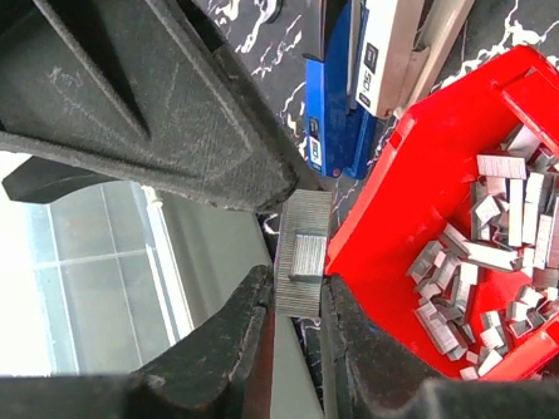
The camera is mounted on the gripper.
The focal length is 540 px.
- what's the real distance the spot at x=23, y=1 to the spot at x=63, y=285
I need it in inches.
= 12.6
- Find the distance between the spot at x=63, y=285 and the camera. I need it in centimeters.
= 42.0
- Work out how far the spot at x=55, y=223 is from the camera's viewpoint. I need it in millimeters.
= 440
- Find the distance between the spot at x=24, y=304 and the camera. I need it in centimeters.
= 46.5
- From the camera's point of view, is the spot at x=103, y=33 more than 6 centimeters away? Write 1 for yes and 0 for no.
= 1
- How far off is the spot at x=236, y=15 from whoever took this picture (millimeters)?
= 549
